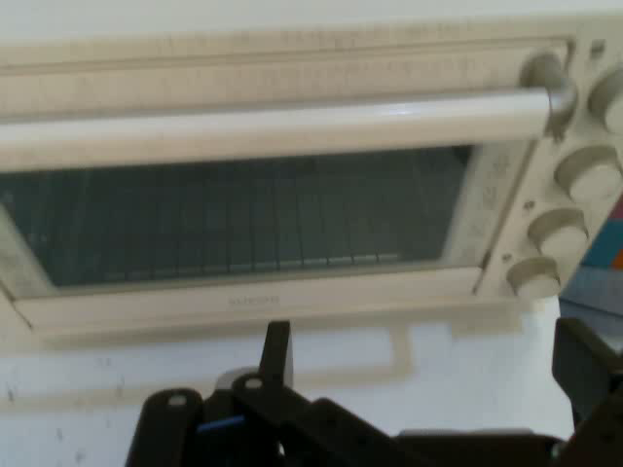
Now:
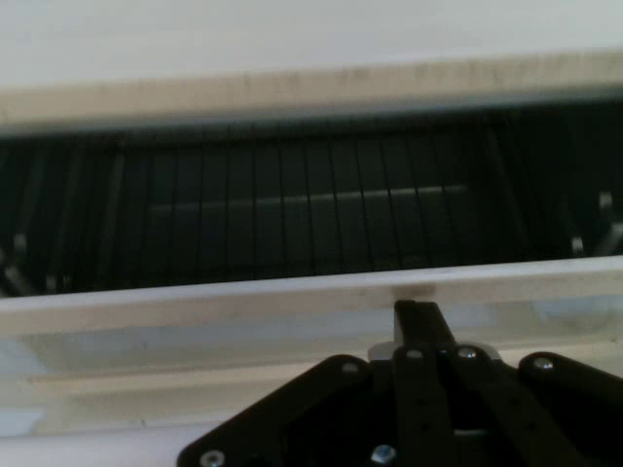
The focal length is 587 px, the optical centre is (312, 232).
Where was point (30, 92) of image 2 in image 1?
[27, 57]
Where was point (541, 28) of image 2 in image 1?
[367, 21]
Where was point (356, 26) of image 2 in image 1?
[247, 18]
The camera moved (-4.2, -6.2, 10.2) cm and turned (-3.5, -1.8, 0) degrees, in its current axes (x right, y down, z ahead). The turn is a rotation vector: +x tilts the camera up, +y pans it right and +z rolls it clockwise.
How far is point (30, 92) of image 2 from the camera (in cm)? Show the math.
Match in image 1: (27, 57)
Lens distortion: small
With the camera's turn undone = (27, 57) rotated by (3.5, 1.8, 0) degrees = (44, 20)
Parallax in y = 20 - 92 = -72 px
Pixels from centre = 20 - 232 = -212 px
Depth = (focal length · move down - pixels from centre · move ahead) / parallax = (587 · (-6.2) - (-212) · 10.2) / (-72) = (-3639.4 - (-2162.4)) / (-72) = -1477 / (-72) = 20.5 cm
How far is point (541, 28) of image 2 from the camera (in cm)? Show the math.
Match in image 1: (367, 21)
Lens distortion: small
With the camera's turn undone = (367, 21) rotated by (3.5, 1.8, 0) degrees = (387, -21)
Parallax in x = 387 - 541 = -154 px
Pixels from centre = 387 - 312 = 75 px
Depth = (focal length · move right - pixels from centre · move ahead) / parallax = (587 · (-4.2) - 75 · 10.2) / (-154) = (-2465.4 - 765) / (-154) = -3230.4 / (-154) = 21.0 cm
